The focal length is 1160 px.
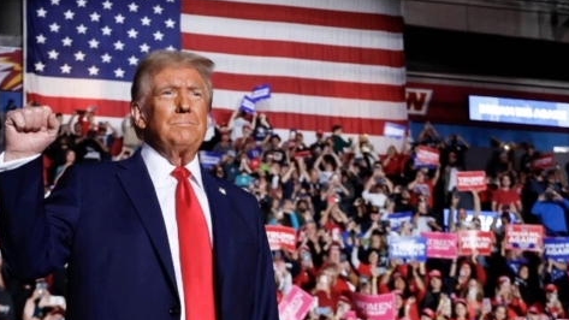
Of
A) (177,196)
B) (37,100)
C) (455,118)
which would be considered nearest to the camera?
(177,196)

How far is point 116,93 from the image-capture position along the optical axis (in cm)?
1491

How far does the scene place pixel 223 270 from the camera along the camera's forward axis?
2.18m

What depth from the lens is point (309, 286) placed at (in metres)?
9.42

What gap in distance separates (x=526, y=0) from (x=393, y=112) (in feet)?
14.9

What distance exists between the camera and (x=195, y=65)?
7.70 ft

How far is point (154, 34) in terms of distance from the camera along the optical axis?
15525mm

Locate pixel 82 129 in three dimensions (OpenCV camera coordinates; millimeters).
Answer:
(-2110, -319, 12250)

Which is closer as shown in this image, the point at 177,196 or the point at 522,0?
the point at 177,196

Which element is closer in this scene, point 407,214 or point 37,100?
point 407,214

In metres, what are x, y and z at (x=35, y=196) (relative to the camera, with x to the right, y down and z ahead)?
(-0.43, 0.06, 2.01)

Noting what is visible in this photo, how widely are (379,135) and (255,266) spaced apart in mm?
13827

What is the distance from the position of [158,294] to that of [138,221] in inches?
5.9

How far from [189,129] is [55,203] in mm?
296

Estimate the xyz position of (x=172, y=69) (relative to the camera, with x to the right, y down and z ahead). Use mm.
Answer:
(-220, -179, 2305)

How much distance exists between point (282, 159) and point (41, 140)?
33.1 ft

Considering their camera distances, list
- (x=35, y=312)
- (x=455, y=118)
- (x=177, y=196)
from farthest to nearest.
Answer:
1. (x=455, y=118)
2. (x=35, y=312)
3. (x=177, y=196)

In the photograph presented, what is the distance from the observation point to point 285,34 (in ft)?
52.9

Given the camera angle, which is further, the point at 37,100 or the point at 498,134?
the point at 498,134

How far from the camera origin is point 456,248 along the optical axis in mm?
10628

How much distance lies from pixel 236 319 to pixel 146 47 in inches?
530

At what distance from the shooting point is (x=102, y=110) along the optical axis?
1475cm

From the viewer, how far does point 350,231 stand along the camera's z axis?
10890mm
